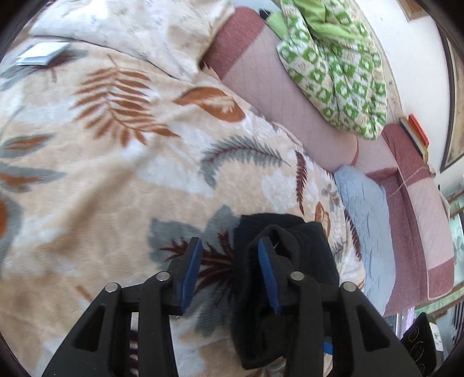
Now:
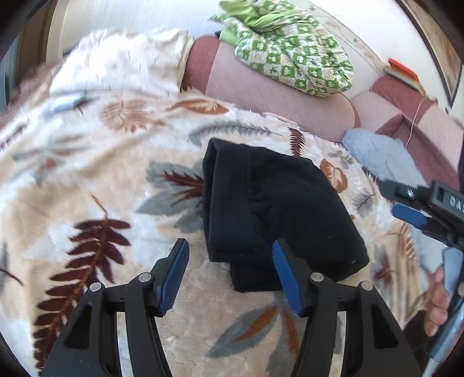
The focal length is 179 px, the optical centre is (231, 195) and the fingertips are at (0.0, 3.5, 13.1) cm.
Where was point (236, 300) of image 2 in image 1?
[240, 373]
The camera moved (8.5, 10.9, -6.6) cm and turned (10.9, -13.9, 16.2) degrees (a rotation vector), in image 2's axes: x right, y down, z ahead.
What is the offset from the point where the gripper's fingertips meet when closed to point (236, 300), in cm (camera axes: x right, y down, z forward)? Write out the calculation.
Match in image 1: (240, 373)
Lens distortion: too large to triangulate
Depth ≈ 13.7 cm
Right of the camera ≈ 0.5 cm
Down from the camera ≈ 9.3 cm
From the fingertips = (right, down, depth) - fingertips = (0.5, 9.3, 13.7) - (0.0, 3.5, 13.1) = (0.5, 5.8, 0.6) cm
Would the fingertips close on that exact spot? no
